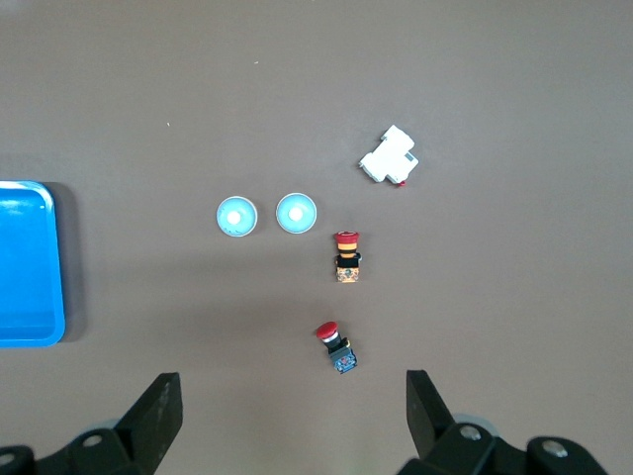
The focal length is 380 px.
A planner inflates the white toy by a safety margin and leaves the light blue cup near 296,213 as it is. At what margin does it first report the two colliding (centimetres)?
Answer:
9 cm.
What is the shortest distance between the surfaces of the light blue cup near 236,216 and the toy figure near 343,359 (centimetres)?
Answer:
19 cm.
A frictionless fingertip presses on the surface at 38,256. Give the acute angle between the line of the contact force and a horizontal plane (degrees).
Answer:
89°.
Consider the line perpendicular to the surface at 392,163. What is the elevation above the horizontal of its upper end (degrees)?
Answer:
89°.
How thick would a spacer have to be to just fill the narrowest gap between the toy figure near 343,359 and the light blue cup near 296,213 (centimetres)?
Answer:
15 cm.
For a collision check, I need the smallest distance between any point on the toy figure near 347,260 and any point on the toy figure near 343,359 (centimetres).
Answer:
7 cm.
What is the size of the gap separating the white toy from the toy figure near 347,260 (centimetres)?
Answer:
8 cm.
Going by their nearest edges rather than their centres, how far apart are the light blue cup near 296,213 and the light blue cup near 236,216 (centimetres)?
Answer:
3 cm.
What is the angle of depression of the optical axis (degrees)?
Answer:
84°.
